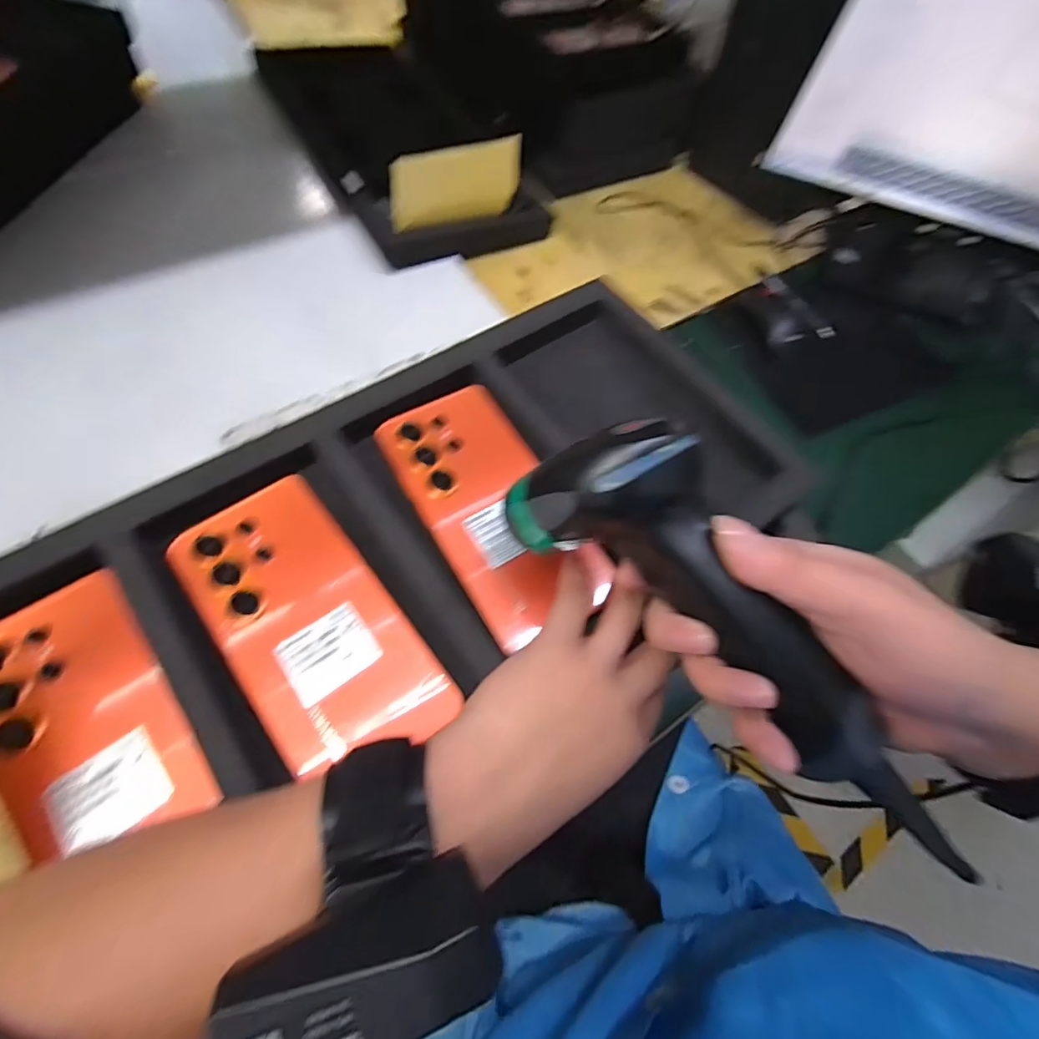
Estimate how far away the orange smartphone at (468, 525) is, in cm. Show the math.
Edges: (404, 413), (539, 632)
Real span across the line of sight ~ 15.3 cm
Span in pixels = sqrt((539 - 404)**2 + (632 - 413)**2) = 257 px
Focal length ~ 500 px
Depth = focal length * real span / span in pixels = 500 * 15.3 / 257 = 29.8 cm
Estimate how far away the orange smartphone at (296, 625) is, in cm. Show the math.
Edges: (271, 484), (424, 740)
Real span across the line of sight ~ 15.3 cm
Span in pixels = sqrt((424 - 271)**2 + (740 - 484)**2) = 298 px
Depth = focal length * real span / span in pixels = 500 * 15.3 / 298 = 25.7 cm
